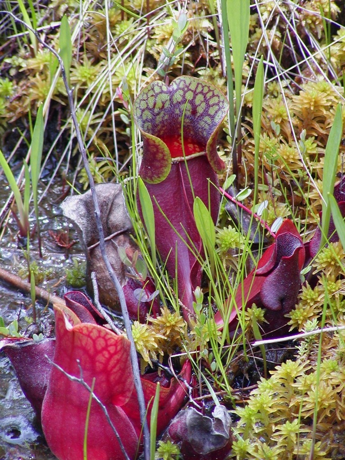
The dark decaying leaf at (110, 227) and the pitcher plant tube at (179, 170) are 0.06 metres apart.
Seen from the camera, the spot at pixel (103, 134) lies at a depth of 0.54 metres.
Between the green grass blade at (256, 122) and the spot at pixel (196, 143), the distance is 0.05 metres.
